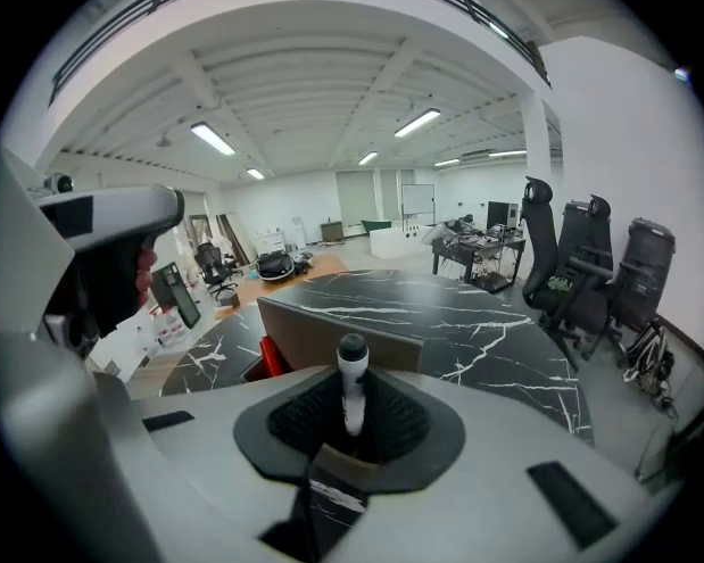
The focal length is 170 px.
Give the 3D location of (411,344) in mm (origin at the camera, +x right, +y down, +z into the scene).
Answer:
(33, 35, 90)

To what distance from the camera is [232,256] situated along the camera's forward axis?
4.396 meters

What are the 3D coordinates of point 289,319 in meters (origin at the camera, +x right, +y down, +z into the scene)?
(-0.054, 0.033, 0.143)

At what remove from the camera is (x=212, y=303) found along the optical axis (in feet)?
9.902

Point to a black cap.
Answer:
[353, 342]

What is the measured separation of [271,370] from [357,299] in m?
0.305

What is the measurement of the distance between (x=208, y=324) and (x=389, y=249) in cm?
411.2

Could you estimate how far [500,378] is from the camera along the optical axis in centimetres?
18.5

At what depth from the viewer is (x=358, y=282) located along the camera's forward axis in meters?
0.544

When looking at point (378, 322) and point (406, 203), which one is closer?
point (378, 322)

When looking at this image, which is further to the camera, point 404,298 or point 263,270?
point 263,270

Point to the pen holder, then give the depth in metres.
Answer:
[386,349], 0.101 metres

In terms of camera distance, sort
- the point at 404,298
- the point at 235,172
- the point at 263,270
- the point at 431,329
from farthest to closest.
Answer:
the point at 235,172 > the point at 263,270 > the point at 404,298 > the point at 431,329

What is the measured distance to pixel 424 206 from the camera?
5.233m

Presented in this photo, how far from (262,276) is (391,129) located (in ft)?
13.482

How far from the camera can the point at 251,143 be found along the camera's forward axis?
249.3cm

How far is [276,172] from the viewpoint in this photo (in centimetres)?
472.3

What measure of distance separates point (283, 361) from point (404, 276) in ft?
1.453

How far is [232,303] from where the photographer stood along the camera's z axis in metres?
1.067
